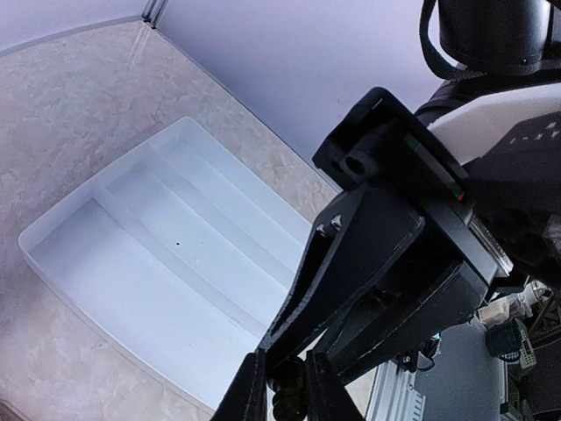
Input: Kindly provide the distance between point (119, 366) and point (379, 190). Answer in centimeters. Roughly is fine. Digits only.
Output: 26
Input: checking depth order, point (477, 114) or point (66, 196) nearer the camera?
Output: point (477, 114)
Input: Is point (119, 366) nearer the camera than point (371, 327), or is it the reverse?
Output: point (371, 327)
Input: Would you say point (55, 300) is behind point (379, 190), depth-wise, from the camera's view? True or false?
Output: True.
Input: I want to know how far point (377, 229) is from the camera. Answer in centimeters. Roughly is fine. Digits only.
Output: 9
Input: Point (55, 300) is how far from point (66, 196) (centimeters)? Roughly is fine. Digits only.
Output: 10
